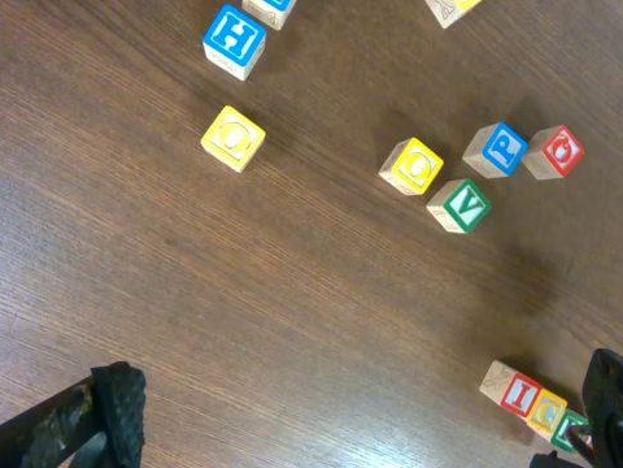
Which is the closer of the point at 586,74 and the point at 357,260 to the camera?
the point at 357,260

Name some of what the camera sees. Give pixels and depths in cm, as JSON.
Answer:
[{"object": "word", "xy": [531, 399], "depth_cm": 32.2}]

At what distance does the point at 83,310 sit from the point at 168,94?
0.514 feet

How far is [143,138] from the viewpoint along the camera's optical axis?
297 mm

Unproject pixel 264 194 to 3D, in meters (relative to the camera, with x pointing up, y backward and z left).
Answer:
(0.029, -0.311, 0.033)

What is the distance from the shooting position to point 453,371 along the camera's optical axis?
0.342m

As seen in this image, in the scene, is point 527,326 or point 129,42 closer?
point 129,42

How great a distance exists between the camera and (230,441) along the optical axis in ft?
1.041

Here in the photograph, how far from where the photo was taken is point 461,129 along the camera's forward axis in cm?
33.1

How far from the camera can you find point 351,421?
0.331 metres

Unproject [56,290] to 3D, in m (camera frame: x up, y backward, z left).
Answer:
(-0.038, -0.294, 0.168)

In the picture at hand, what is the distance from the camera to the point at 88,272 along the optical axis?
0.297 m

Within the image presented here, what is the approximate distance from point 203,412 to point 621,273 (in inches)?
14.93

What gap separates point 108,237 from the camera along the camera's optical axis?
0.297 m

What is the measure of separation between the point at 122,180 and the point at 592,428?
294 millimetres

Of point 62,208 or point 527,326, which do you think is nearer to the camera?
point 62,208

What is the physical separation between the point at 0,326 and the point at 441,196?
1.029 feet

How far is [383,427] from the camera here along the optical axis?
1.099 ft
